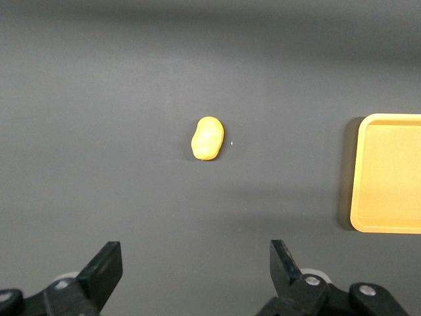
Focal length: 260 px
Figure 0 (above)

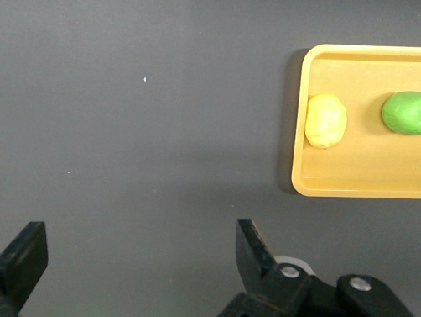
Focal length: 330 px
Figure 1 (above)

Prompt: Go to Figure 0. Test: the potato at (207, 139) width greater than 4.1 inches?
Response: no

